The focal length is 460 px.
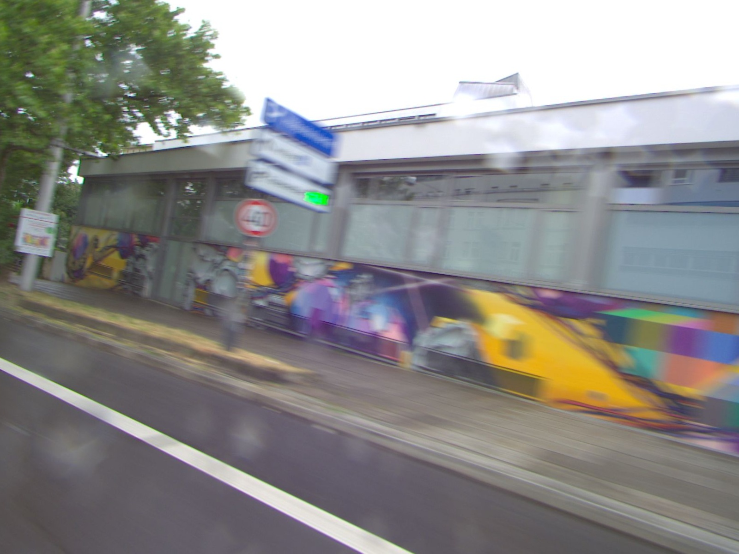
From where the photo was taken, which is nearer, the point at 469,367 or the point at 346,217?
the point at 469,367

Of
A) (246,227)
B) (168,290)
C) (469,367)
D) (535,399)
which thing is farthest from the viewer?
(168,290)

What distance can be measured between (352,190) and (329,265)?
212 centimetres

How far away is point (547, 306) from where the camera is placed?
9.01 meters

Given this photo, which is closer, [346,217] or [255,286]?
[346,217]

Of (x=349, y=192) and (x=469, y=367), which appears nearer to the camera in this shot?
(x=469, y=367)

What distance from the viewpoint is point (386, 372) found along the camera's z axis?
9.46 metres

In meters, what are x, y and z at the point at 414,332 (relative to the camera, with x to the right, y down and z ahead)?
(1.03, 1.24, 10.65)

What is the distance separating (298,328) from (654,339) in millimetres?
8511

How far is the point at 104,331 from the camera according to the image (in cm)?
865

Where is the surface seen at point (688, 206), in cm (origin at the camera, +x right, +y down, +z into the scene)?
(564, -120, 844)

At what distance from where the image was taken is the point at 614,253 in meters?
8.75

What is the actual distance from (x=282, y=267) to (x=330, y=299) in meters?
2.20

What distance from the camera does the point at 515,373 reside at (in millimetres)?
9194

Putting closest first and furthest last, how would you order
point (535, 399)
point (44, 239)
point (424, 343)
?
point (535, 399), point (424, 343), point (44, 239)

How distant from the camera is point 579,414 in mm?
8370

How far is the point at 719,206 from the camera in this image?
819 centimetres

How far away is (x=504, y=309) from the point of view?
9498 millimetres

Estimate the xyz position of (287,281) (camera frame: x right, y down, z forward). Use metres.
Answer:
(-2.45, 0.13, 13.43)

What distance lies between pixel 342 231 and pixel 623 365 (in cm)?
738

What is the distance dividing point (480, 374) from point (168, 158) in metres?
15.2

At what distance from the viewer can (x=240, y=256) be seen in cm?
1498

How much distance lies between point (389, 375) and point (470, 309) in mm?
2334
